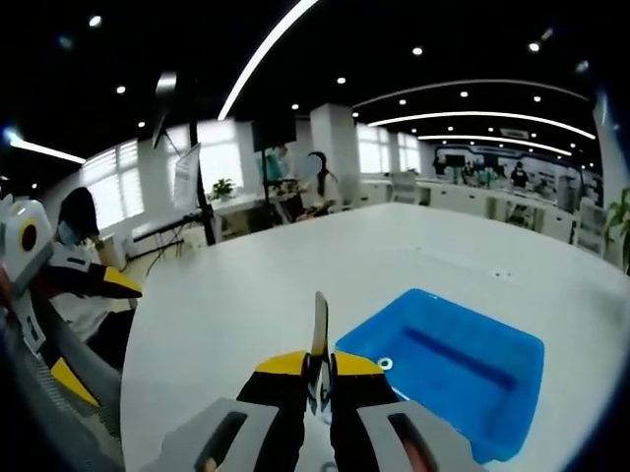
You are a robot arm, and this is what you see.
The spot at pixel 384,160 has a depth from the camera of 536 cm.
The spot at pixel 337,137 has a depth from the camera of 387 cm.
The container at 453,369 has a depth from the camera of 15 cm.
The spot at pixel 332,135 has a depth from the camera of 379 cm.
